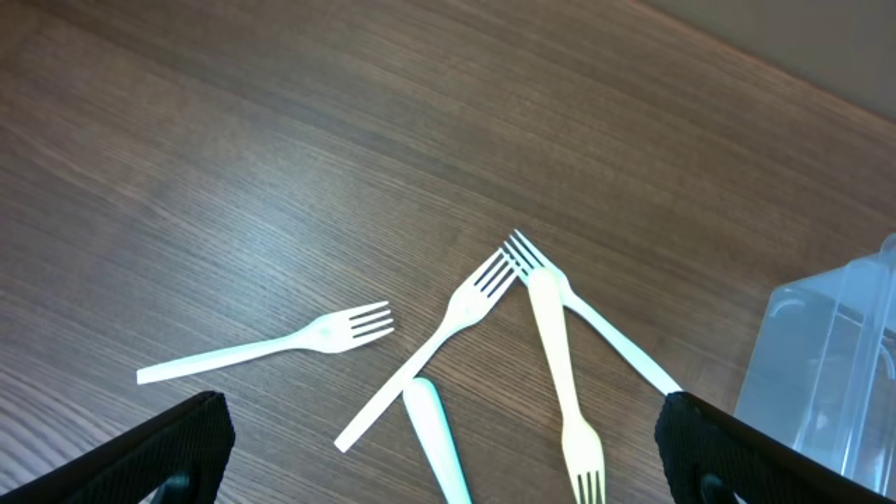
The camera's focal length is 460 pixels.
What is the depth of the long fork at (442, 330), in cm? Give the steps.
Physical size ≈ 16.2 cm
Opposite edges: (342, 431), (509, 264)
Apparent size = sqrt((509 - 342)^2 + (431 - 264)^2) = 236 px
Depth = focal length * physical size / apparent size = 460 * 16.2 / 236 = 31.6 cm
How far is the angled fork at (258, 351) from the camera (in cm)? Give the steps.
Physical size ≈ 16.8 cm
Opposite edges: (137, 382), (391, 318)
Apparent size = sqrt((391 - 137)^2 + (382 - 318)^2) = 262 px
Depth = focal length * physical size / apparent size = 460 * 16.8 / 262 = 29.5 cm
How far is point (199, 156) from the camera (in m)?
0.339
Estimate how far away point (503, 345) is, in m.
0.320
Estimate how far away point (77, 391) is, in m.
0.286
